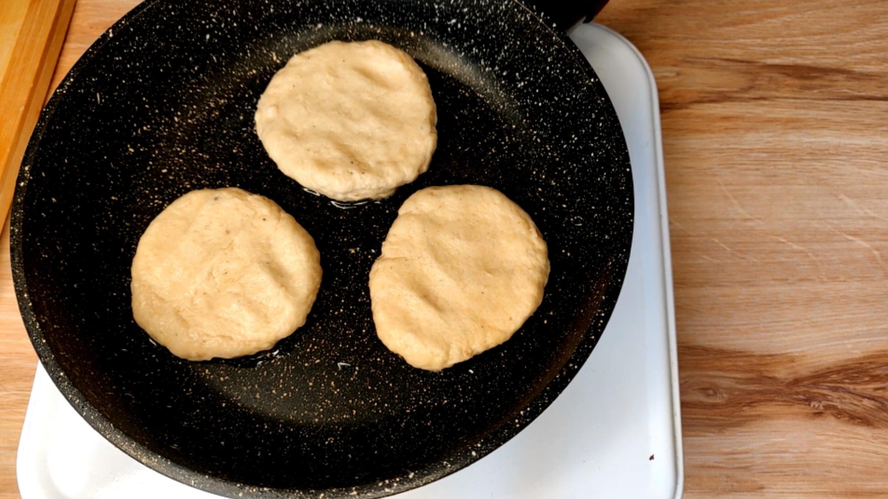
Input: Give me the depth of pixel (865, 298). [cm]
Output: 37.9
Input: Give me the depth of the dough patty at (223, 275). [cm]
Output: 33.3
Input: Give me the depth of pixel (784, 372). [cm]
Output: 36.9
